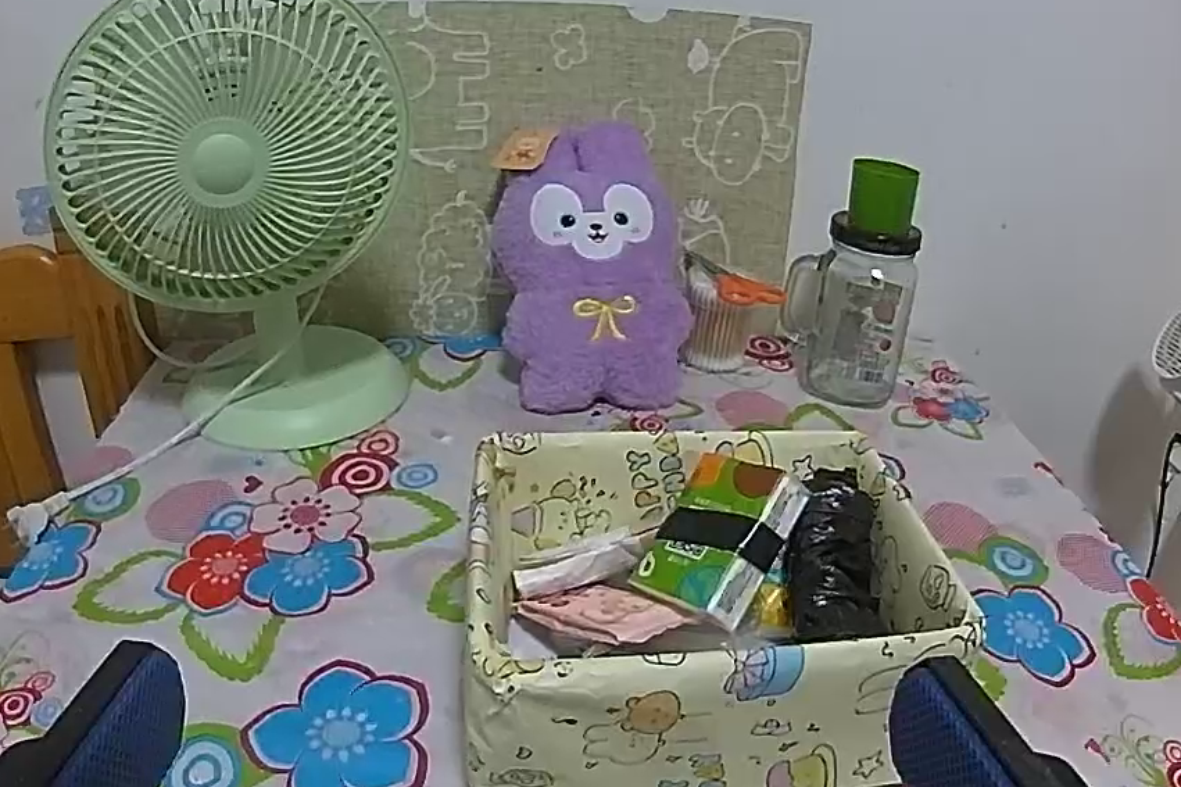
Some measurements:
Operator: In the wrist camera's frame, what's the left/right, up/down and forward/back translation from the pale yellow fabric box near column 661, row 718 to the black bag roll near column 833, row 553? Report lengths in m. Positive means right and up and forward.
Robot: [0.088, 0.044, 0.074]
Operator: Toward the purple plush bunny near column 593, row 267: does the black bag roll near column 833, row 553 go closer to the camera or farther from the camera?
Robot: farther
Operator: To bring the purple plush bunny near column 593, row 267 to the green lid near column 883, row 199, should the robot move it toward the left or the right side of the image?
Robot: right
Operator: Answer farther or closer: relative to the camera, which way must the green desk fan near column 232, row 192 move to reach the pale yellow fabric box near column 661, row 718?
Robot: closer
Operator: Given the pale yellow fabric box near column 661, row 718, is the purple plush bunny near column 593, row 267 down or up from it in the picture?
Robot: up
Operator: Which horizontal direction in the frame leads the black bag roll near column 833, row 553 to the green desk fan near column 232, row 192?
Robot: left
